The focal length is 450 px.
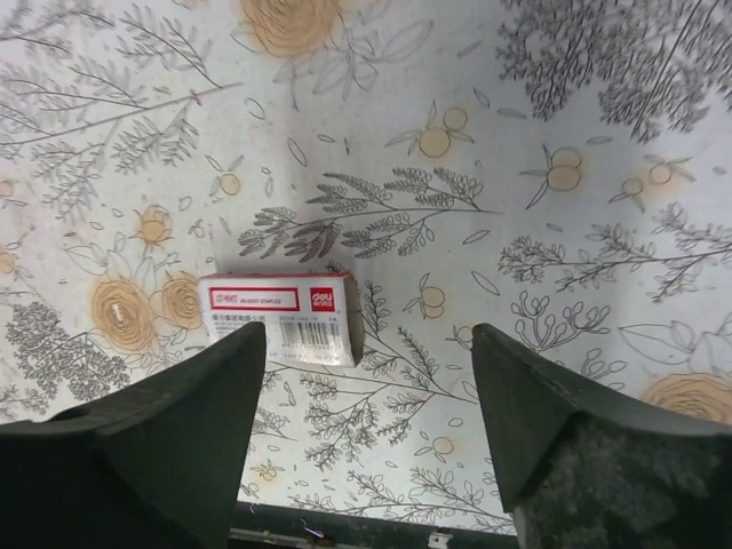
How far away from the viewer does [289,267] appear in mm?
196

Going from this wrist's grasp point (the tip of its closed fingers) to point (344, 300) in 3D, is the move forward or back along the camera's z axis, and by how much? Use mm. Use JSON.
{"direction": "forward", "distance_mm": 23}

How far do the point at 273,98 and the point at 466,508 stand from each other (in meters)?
0.20

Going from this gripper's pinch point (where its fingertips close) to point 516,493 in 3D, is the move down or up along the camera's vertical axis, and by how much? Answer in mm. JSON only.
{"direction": "down", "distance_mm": 32}

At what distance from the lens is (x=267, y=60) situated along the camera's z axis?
0.17 metres

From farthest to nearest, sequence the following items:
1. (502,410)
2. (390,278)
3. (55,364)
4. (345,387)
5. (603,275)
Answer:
1. (55,364)
2. (345,387)
3. (390,278)
4. (603,275)
5. (502,410)

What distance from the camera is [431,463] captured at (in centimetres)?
20.3

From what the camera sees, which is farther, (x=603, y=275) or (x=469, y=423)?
(x=469, y=423)

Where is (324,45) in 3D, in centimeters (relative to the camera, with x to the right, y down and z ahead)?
(-1.7, -8.8, 16.7)

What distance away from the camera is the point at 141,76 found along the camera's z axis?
19.1cm

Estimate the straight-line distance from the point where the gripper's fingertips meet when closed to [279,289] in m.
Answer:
0.05

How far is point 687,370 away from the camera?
16.3cm

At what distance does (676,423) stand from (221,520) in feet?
0.33

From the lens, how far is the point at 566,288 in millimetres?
167

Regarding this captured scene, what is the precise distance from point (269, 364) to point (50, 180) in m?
0.14

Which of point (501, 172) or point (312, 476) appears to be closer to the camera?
point (501, 172)

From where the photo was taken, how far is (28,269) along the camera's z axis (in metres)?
0.24

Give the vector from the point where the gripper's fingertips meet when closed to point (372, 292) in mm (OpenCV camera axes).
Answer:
(2, -13, 40)

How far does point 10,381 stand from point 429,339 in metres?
0.26

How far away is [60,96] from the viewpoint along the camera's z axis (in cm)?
20.5

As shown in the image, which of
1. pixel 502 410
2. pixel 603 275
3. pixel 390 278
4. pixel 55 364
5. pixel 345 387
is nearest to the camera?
pixel 502 410

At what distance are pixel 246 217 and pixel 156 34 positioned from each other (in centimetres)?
8.4

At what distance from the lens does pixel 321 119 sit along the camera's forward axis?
175mm

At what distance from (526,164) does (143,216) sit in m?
0.17

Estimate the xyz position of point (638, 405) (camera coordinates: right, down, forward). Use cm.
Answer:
(4.9, 2.3, 8.1)

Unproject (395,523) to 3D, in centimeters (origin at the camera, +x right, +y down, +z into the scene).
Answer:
(1.3, 12.4, 22.7)

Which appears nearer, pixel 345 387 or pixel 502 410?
pixel 502 410
